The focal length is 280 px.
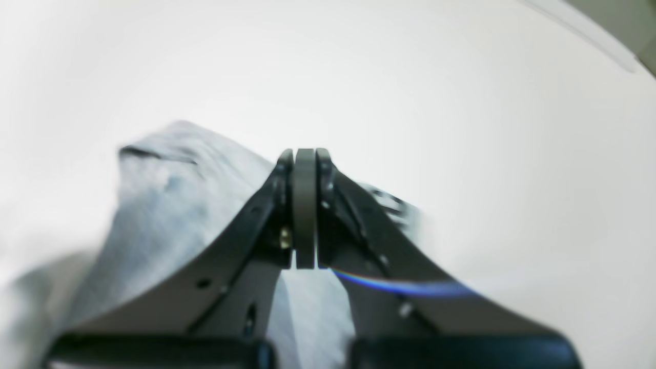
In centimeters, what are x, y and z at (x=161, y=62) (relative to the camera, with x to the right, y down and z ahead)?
(-15.0, -11.0, 25.1)

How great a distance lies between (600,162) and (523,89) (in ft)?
0.375

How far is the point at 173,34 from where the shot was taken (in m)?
0.264

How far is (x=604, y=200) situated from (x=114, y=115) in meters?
0.471

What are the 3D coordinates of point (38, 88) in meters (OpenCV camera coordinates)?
(-0.235, -0.078, 0.223)

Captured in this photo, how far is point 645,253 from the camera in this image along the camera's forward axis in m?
0.276

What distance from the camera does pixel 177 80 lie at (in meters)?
0.248

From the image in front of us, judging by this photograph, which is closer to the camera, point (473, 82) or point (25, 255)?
point (25, 255)

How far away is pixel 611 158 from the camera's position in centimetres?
30.9

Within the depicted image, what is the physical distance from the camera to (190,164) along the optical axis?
0.226 metres

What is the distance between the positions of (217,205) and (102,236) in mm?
79

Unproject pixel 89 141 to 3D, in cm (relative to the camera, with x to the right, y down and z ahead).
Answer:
(-18.5, -3.4, 21.6)

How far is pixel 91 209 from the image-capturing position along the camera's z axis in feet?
0.660

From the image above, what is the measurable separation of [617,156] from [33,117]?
565 millimetres

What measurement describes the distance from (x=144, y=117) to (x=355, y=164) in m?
0.180

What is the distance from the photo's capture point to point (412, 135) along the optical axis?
0.273 m

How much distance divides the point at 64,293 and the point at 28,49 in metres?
0.211

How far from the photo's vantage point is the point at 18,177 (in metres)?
0.199

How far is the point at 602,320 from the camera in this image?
0.796 ft

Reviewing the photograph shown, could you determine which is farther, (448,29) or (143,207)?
(448,29)

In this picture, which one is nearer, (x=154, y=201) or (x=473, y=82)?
(x=154, y=201)
